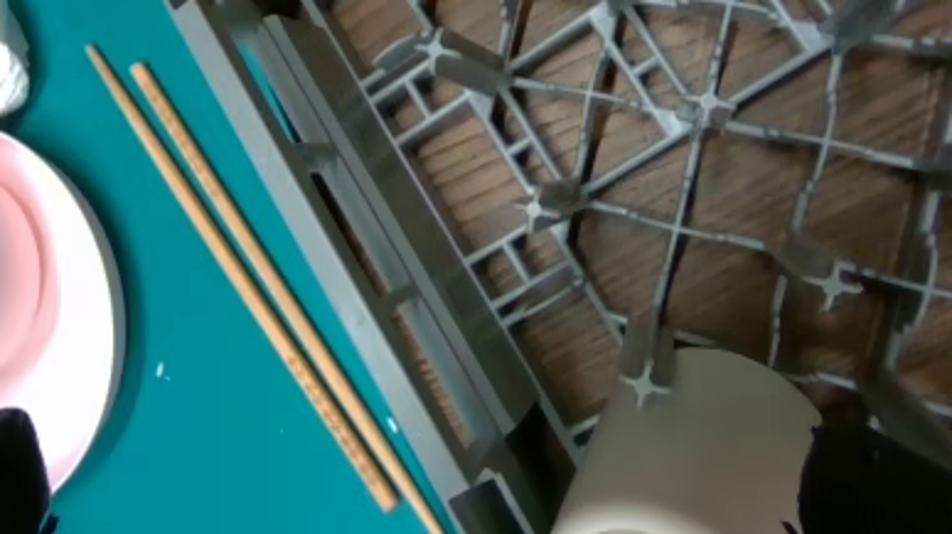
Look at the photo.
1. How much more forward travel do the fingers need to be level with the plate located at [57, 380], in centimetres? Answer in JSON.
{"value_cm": 21.7}
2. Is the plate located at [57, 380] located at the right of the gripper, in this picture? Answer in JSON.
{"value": false}
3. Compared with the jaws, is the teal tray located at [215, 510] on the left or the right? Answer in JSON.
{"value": "left"}
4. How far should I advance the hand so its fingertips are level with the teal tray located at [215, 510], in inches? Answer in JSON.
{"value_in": 7.1}
